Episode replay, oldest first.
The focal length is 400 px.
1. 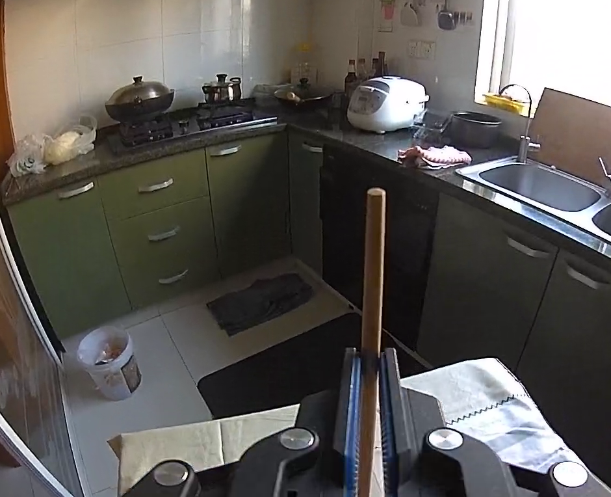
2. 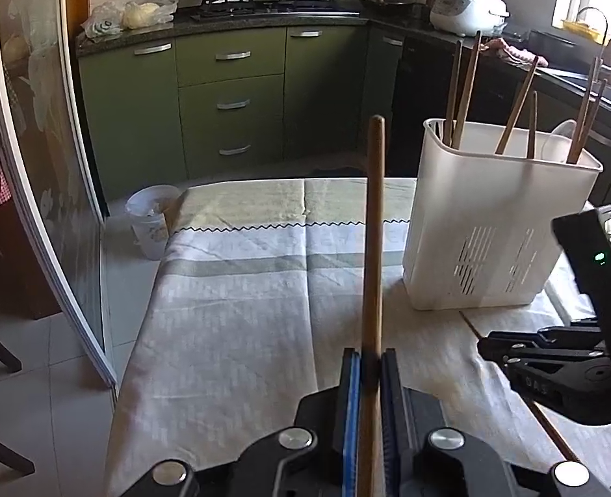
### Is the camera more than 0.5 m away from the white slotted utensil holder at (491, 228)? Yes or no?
no

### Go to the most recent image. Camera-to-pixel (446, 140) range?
Looks like 0.28 m.

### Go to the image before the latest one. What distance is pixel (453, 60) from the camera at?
Roughly 1.50 m from the viewpoint.

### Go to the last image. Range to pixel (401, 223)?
About 0.44 m.

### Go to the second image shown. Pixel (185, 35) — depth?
Somewhere near 1.36 m.

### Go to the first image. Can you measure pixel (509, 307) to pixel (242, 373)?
About 1.02 m apart.

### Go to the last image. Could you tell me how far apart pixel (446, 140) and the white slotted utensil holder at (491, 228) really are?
My estimate is 0.08 m.

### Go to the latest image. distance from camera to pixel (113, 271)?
Close to 1.42 m.

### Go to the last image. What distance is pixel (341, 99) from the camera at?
It's 1.82 m away.

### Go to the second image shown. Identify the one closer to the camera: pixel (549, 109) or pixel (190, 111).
Pixel (549, 109).

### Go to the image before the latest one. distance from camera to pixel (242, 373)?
Its depth is about 1.51 m.

